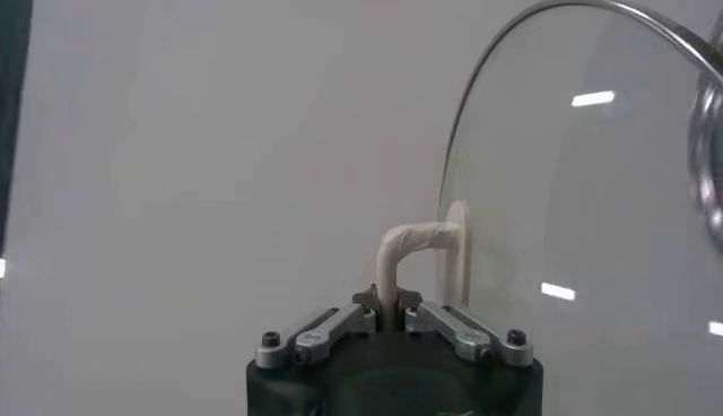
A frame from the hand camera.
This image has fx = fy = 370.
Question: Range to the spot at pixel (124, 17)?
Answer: 673 mm

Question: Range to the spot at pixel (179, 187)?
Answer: 626 mm

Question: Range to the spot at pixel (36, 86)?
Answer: 807 mm

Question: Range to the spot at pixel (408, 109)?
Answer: 534 mm

